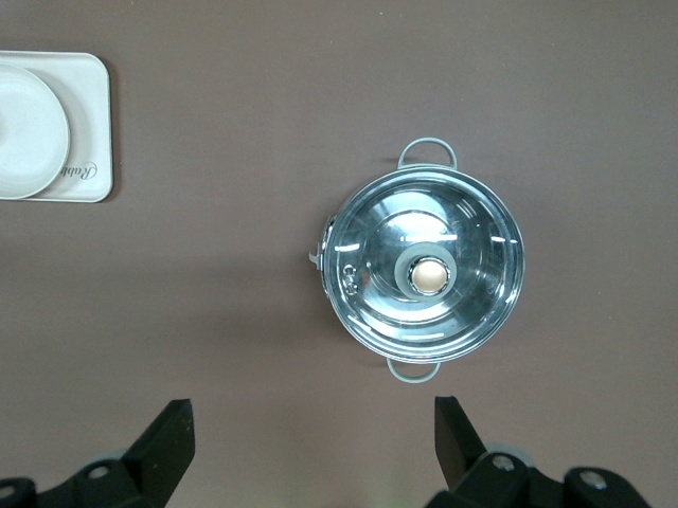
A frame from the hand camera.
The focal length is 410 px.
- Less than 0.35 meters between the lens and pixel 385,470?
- Nope.
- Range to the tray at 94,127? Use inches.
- 24 inches.
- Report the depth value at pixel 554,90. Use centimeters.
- 58 centimeters.
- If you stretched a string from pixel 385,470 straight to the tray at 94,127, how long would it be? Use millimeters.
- 713 millimeters.
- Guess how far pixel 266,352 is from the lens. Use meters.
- 0.66 meters.
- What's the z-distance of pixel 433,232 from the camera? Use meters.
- 0.57 meters.
